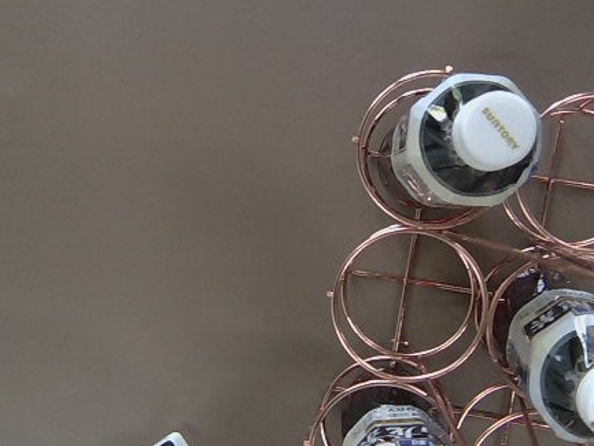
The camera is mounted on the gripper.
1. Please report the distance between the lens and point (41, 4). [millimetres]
about 505 mm
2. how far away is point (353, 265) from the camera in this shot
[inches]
about 18.5 in
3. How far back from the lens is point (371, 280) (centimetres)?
about 46.7 cm
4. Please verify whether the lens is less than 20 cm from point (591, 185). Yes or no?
no
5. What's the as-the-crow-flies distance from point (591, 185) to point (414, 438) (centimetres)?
about 23.2 cm
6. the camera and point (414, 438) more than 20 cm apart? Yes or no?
yes
